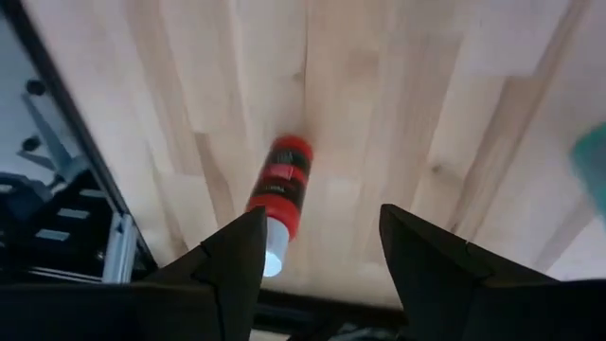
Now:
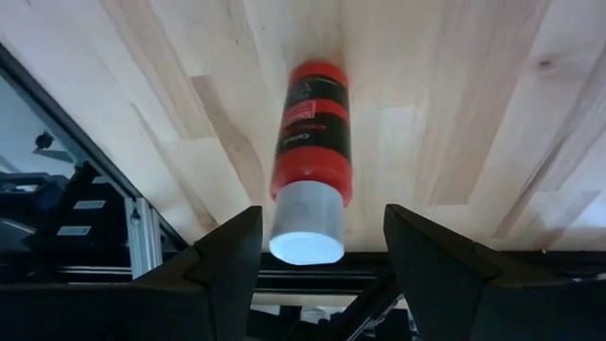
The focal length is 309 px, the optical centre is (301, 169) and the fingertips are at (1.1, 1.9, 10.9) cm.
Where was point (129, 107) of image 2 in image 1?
[142, 143]
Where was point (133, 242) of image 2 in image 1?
[110, 254]
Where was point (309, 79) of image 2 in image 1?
[288, 149]
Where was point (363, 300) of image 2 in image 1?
[301, 337]
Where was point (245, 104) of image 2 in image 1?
[231, 157]
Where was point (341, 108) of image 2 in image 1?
[304, 175]
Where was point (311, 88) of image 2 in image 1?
[292, 157]
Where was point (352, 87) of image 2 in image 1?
[313, 161]
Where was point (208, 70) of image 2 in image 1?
[208, 129]
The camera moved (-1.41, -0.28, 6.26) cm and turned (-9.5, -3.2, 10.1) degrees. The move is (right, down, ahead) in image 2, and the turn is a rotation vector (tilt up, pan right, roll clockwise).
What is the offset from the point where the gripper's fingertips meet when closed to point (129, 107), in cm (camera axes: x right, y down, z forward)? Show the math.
Same point in image 1: (142, 143)
Lens distortion: small
With the camera's turn undone = (142, 143) rotated by (9.5, 3.2, -10.1) degrees = (154, 119)
Shift in x = 154 - 129 = 25 px
Pixels from centre = 154 - 301 = -147 px
Depth = (focal length · move right - pixels from centre · move ahead) / shift = (309 · (-1.41) - (-147) · 6.26) / 25 = (-435.69 - (-920.22)) / 25 = 484.53 / 25 = 19.4 cm
Right of the camera = (x - centre x) · depth / focal length = (129 - 301) · 19.4 / 309 = -10.8 cm
Down from the camera = (y - centre y) · depth / focal length = (107 - 169) · 19.4 / 309 = -3.9 cm
Offset = (right, down, depth) - fingertips = (-10.8, -3.9, 19.4) - (1.1, 1.9, 10.9) = (-11.9, -5.8, 8.5) cm
Between the fingers? no
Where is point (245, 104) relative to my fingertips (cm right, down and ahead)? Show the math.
Same point in image 1: (231, 157)
Lens distortion: small
With the camera's turn undone = (231, 157) rotated by (9.5, 3.2, -10.1) degrees = (242, 117)
Shift in y = 117 - 104 = 13 px
Pixels from centre = 117 - 169 = -52 px
Depth = (focal length · move down - pixels from centre · move ahead) / shift = (309 · (-0.28) - (-52) · 6.26) / 13 = (-86.52 - (-325.52)) / 13 = 239 / 13 = 18.4 cm
Right of the camera = (x - centre x) · depth / focal length = (245 - 301) · 18.4 / 309 = -3.3 cm
Down from the camera = (y - centre y) · depth / focal length = (104 - 169) · 18.4 / 309 = -3.9 cm
Offset = (right, down, depth) - fingertips = (-3.3, -3.9, 18.4) - (1.1, 1.9, 10.9) = (-4.4, -5.8, 7.5) cm
Between the fingers? no
